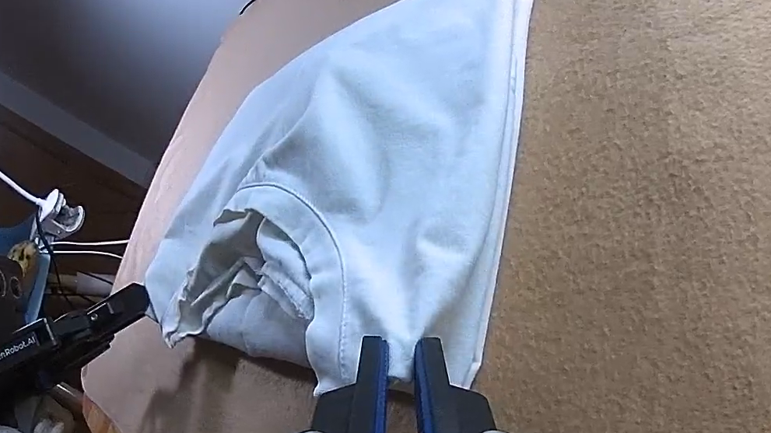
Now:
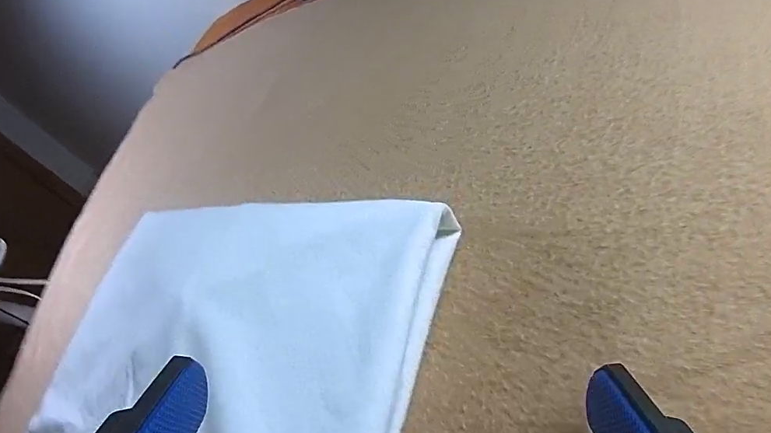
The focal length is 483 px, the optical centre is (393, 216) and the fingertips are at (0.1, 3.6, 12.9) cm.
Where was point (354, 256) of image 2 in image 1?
out of view
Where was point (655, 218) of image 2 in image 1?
out of view
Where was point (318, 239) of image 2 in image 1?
[431, 0]
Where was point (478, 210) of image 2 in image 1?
out of view
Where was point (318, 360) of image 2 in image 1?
[452, 52]
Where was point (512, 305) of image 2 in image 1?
[581, 19]
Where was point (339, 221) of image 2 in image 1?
out of view
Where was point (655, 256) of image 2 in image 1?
out of view
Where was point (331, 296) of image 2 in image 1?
[454, 18]
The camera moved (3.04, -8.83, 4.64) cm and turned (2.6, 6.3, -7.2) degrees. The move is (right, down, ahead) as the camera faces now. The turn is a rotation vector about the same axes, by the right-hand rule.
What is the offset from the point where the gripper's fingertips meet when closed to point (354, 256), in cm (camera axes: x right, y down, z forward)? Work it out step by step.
Match in image 1: out of view, so can't triangulate
Depth by eye ≈ 16.4 cm
Right of the camera = (x − centre x) × depth ÷ focal length = (354 − 393) × 16.4 ÷ 483 = -1.3 cm
Down from the camera = (y − centre y) × depth ÷ focal length = (256 − 216) × 16.4 ÷ 483 = 1.4 cm
From the fingertips = (right, down, depth) − fingertips = (-1.3, 1.4, 16.4) − (0.1, 3.6, 12.9) = (-1.4, -2.2, 3.5) cm
Would closing now pinch that exact spot? no
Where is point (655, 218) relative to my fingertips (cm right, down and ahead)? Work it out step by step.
Match in image 1: out of view, so can't triangulate
Depth by eye ≈ 12.7 cm
Right of the camera ≈ 7.7 cm
Down from the camera ≈ 0.0 cm
From the fingertips = (right, down, depth) − fingertips = (7.7, 0.0, 12.7) − (0.1, 3.6, 12.9) = (7.6, -3.6, -0.2) cm
Would closing now pinch that exact spot? no
